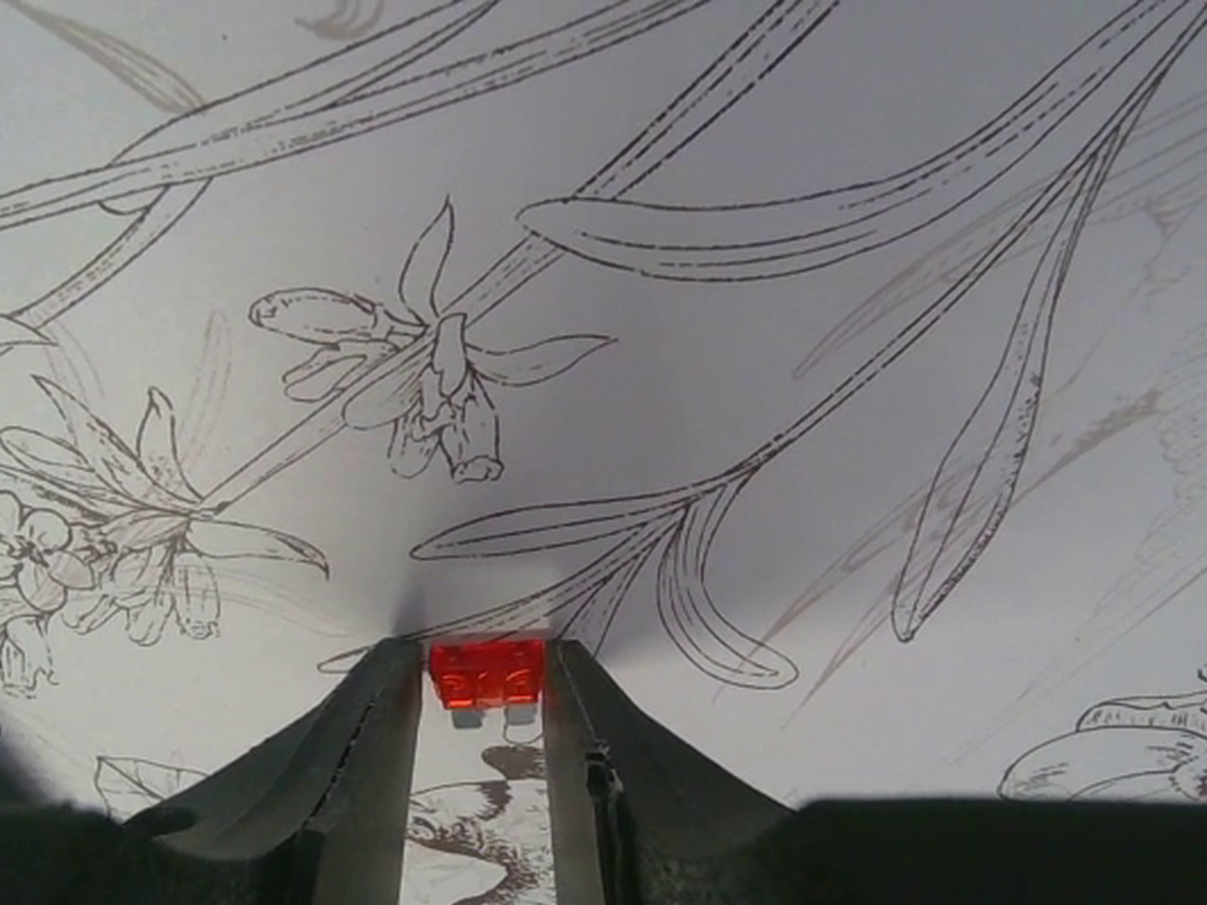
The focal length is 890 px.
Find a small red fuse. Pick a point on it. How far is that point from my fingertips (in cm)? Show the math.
Where the fingertips would meet: pixel (458, 657), depth ≈ 14.9 cm
Small red fuse: pixel (486, 672), depth ≈ 15.0 cm
Ahead = object depth − fingertip depth = 15.0 − 14.9 = 0.1 cm
Right of the fingertips ≈ 0.5 cm
Down from the fingertips ≈ 0.3 cm
Straight-line distance = √(ahead² + right² + down²) = √(0.1² + 0.5² + 0.3²) = 0.6 cm
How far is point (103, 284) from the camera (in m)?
0.11
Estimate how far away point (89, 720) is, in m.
0.16
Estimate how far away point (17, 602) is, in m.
0.14
